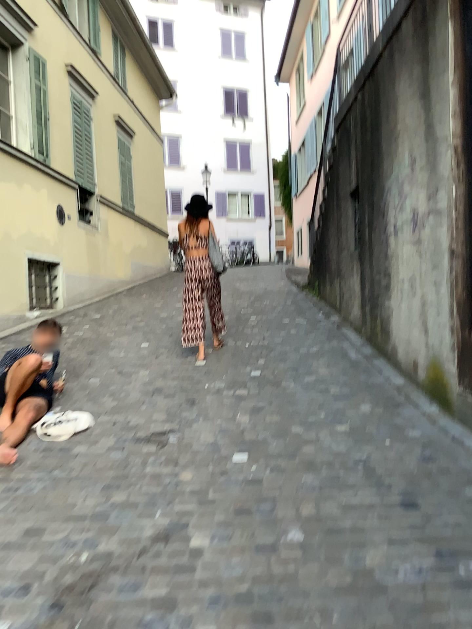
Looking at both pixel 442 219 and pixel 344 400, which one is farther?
pixel 344 400

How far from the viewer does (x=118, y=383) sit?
4449mm

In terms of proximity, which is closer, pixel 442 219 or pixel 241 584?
pixel 241 584

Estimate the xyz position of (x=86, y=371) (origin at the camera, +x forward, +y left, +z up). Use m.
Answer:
(4.78, 1.36, -0.58)

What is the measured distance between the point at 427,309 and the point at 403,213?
3.05 ft

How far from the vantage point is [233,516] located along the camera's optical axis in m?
2.45

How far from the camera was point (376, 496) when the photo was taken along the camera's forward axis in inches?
104

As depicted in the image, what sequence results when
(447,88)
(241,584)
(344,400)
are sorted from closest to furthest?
(241,584)
(447,88)
(344,400)

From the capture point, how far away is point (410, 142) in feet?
13.7

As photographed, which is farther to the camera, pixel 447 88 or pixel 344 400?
pixel 344 400

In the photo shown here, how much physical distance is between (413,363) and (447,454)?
43.6 inches

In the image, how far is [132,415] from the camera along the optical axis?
147 inches

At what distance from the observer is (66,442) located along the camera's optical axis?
10.8ft

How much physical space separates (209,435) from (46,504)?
1.15 m

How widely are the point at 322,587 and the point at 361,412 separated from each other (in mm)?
1968

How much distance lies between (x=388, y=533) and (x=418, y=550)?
16 centimetres

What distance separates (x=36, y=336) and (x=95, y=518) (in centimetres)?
210

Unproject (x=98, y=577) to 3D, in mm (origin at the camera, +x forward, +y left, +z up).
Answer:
(2006, 524, -1035)

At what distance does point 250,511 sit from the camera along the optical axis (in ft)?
8.18

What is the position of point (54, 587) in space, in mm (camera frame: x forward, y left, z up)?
(1941, 671, -1038)

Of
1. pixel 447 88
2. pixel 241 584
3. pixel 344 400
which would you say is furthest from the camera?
pixel 344 400

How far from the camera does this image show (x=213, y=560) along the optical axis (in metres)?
2.12

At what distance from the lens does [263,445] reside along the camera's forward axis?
129 inches
